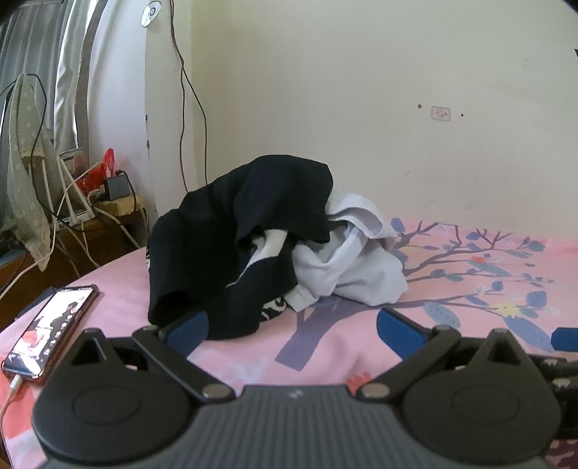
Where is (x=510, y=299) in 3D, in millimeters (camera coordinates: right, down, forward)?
(234, 56, 218)

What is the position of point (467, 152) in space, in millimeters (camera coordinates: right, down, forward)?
(297, -164, 371)

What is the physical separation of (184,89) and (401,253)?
0.613 metres

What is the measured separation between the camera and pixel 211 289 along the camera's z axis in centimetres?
22.9

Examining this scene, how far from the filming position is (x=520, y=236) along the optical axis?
1.195 ft

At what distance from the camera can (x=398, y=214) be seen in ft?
1.554

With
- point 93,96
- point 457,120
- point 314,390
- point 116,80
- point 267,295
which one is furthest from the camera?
point 93,96

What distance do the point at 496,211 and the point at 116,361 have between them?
530 millimetres

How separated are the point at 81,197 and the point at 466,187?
78.9cm

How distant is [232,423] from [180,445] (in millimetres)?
13

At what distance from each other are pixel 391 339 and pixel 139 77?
697 mm

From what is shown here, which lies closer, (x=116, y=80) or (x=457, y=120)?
(x=457, y=120)

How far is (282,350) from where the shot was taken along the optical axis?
0.626 feet

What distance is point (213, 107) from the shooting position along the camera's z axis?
1.863 ft

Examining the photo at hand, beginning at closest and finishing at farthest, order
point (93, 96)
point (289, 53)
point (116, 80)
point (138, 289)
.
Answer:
point (138, 289) → point (289, 53) → point (116, 80) → point (93, 96)

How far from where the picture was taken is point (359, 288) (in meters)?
0.241

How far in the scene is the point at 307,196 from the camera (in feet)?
0.841

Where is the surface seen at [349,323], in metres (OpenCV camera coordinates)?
(0.046, 0.063, 0.217)

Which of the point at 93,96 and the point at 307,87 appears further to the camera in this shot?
the point at 93,96

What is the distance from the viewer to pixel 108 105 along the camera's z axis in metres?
0.556

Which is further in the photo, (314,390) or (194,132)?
(194,132)

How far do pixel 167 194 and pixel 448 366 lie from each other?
65.6cm

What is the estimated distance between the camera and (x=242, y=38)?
0.467 m
